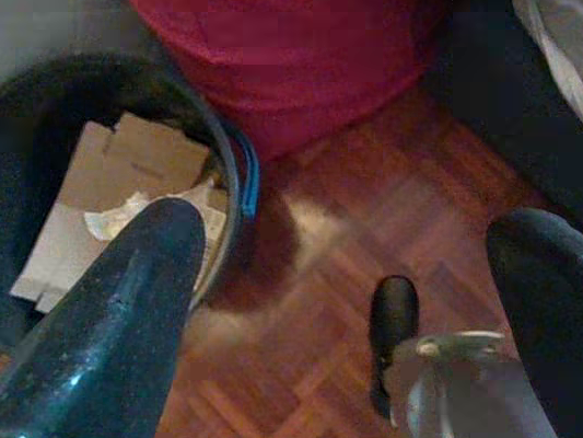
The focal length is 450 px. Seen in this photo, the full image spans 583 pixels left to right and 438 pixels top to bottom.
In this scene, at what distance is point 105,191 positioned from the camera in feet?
1.779

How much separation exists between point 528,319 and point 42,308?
52.8 centimetres

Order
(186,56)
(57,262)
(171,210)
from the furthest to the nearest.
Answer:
(57,262) > (186,56) > (171,210)

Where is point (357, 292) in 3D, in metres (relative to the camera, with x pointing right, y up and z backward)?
(0.096, -0.109, -0.651)

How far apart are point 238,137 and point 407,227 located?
29.7 centimetres

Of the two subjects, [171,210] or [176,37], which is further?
[176,37]

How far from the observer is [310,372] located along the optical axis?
64.0cm

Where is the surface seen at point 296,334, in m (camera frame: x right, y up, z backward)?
(0.008, -0.168, -0.650)

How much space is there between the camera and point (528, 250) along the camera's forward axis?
8.3 cm

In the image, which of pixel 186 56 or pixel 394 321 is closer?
pixel 186 56

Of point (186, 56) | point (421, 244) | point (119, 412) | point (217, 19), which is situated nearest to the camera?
point (119, 412)

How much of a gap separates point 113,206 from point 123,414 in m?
0.525

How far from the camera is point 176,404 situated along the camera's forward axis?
0.651m

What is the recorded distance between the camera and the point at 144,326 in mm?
68

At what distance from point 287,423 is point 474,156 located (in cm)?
48.4

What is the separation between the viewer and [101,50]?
0.496 m

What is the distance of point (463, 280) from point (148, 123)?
480 mm

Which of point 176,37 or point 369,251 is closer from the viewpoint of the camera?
point 176,37

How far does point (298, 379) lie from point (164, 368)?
1.967 ft

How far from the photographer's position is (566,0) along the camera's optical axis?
38.7 centimetres

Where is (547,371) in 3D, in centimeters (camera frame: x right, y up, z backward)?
(4.6, -2.8, -7.8)

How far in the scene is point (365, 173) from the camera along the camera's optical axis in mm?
676

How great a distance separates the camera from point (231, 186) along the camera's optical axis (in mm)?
427
